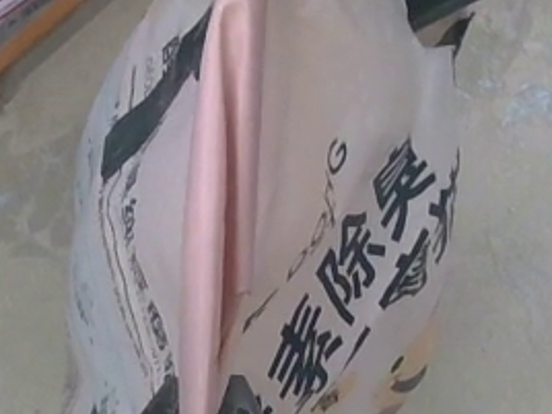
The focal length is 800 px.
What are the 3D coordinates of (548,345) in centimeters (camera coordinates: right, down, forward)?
(13.1, 6.6, 38.5)

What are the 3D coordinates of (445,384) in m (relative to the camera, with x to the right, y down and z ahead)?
(0.080, 0.084, 0.377)

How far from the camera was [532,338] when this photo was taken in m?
0.386

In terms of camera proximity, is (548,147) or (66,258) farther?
(548,147)

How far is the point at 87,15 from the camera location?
0.443 m

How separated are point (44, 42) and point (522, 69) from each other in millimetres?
258

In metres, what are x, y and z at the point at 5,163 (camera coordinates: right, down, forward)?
(-0.140, -0.022, 0.410)

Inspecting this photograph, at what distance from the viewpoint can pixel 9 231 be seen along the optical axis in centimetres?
39.7

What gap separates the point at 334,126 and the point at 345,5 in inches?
0.97

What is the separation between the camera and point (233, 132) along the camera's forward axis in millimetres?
118

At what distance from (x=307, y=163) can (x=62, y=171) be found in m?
0.288

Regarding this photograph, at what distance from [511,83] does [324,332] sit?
304 millimetres

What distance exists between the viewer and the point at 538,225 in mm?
407

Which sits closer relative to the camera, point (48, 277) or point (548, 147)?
point (48, 277)

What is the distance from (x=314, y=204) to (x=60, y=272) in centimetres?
26.8

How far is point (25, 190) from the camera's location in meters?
0.405

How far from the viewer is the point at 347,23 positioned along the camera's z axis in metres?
0.157

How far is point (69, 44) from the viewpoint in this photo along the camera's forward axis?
0.436 m

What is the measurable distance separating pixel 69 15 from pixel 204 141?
1.076 ft

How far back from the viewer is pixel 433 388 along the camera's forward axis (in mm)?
376
